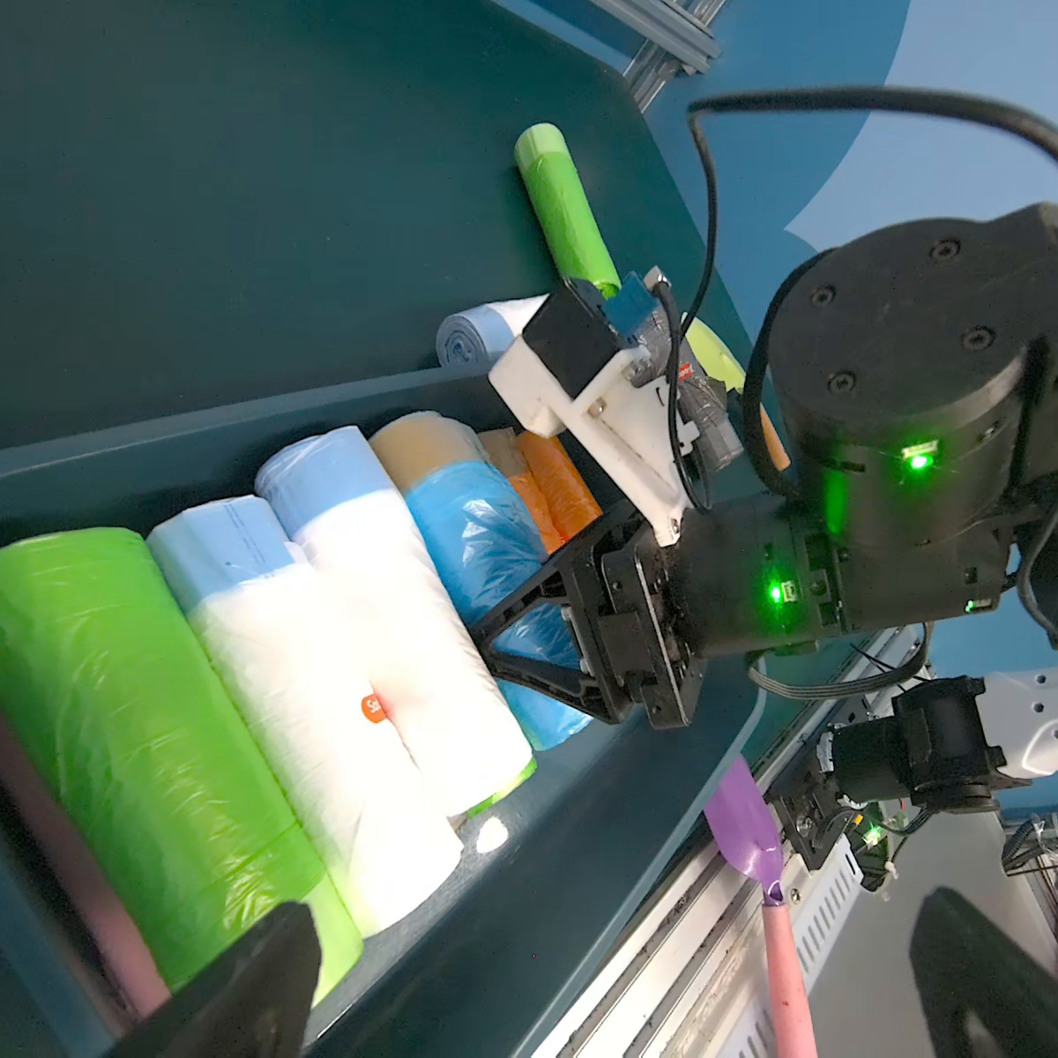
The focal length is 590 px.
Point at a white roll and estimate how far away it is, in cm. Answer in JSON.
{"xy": [260, 604], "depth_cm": 19.4}
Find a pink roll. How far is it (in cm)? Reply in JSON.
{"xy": [124, 953], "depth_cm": 17.2}
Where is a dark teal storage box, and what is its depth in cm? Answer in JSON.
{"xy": [465, 982], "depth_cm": 25.1}
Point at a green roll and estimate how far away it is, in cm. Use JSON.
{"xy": [89, 655], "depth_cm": 15.9}
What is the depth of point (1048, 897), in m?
0.766
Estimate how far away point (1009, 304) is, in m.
0.139
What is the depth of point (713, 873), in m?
0.407
